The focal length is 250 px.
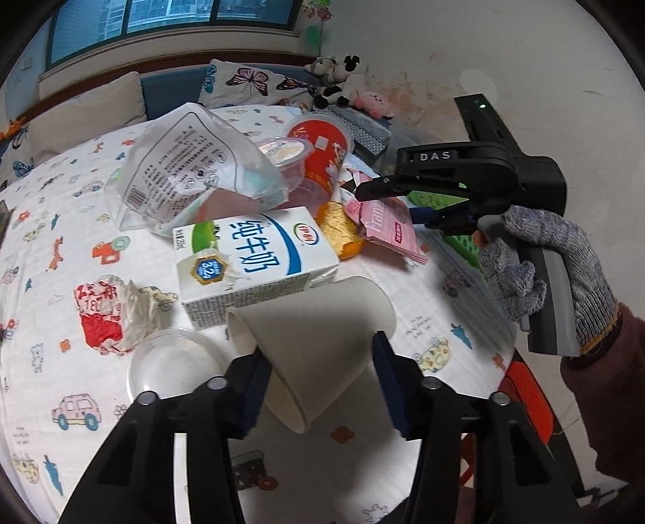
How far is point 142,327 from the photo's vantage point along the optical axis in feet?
0.372

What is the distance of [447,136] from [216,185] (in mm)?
1140

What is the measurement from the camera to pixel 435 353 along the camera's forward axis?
0.619 feet

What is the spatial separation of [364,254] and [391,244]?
49 millimetres

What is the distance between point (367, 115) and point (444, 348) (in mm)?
1237

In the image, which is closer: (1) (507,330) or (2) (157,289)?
(2) (157,289)

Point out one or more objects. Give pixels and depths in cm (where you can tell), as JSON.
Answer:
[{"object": "crumpled wrapper", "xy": [108, 315]}, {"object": "white paper cup", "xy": [310, 343], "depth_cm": 10.9}, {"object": "desk", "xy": [363, 463], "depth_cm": 12.5}, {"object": "milk carton", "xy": [250, 258], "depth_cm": 15.2}, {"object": "clear plastic bag", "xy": [189, 169]}, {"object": "clear lid", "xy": [173, 362]}]

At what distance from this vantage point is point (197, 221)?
158 mm

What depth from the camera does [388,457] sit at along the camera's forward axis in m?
0.129

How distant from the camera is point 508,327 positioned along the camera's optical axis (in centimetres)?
23.1

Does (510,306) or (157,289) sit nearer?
(510,306)

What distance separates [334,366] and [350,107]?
134.2 cm

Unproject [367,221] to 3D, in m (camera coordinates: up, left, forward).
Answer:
(0.043, -0.037, 0.194)

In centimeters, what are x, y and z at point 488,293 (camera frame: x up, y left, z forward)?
(-2.3, -20.4, 25.3)

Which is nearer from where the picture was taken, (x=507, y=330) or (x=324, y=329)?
(x=324, y=329)

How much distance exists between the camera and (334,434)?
13.5 cm

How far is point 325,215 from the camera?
21.7cm

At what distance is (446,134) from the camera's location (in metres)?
0.892
